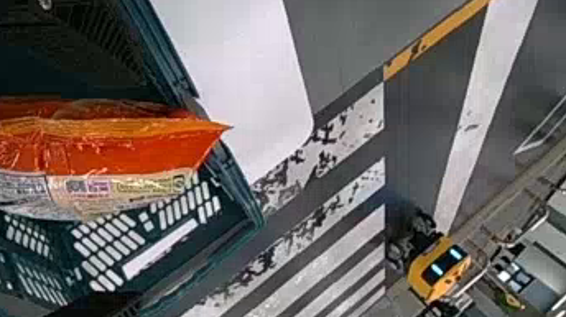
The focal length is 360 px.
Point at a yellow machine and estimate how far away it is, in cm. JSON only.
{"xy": [438, 266], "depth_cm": 376.6}
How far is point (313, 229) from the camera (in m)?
2.67
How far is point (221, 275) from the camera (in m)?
2.31
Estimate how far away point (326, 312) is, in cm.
448.5
